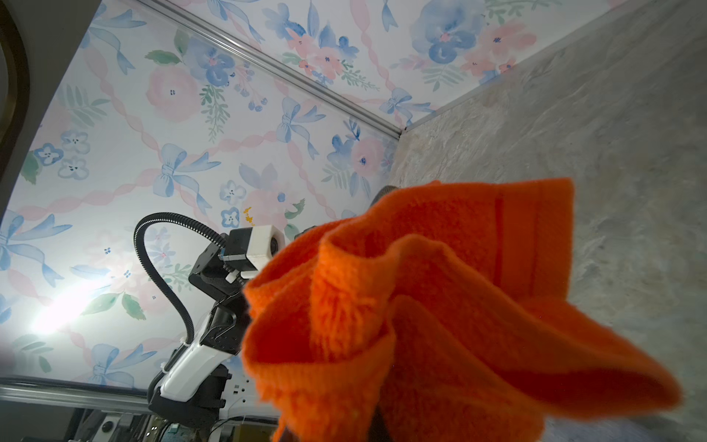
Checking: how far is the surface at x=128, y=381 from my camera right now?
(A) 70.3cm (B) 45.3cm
A
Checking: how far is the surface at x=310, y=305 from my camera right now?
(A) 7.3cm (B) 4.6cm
A
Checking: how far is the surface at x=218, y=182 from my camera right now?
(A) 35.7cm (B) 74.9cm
B
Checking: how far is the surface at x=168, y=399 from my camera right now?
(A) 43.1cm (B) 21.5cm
A
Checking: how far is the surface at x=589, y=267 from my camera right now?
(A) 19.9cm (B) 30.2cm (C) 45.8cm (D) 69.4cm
B
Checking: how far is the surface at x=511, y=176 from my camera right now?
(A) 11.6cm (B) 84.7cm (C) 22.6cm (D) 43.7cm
D
